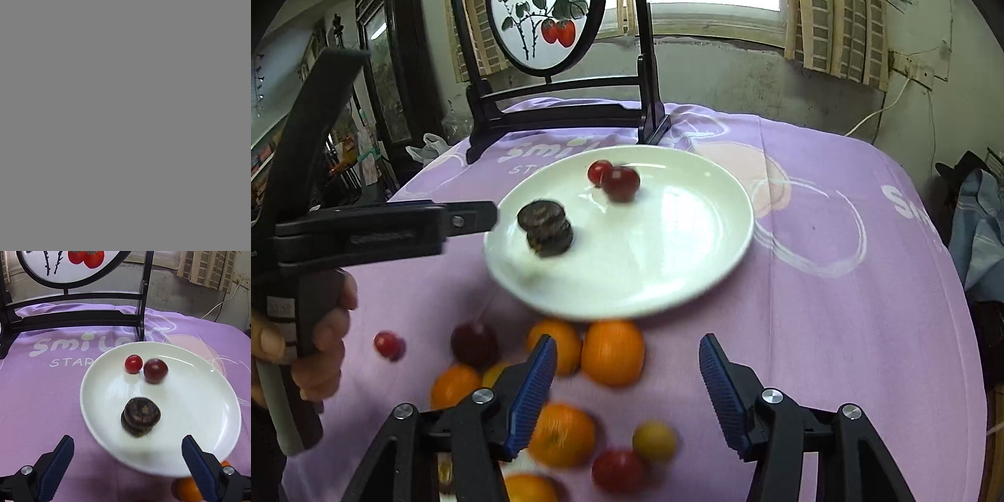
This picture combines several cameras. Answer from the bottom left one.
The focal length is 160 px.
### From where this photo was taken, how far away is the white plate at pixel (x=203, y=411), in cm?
About 24.7 cm.

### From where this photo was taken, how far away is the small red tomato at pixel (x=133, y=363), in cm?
About 27.0 cm.

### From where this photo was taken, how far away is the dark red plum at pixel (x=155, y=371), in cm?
About 25.4 cm.

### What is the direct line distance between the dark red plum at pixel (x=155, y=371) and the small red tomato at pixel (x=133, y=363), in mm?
About 40 mm.

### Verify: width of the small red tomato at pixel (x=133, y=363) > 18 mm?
Yes.

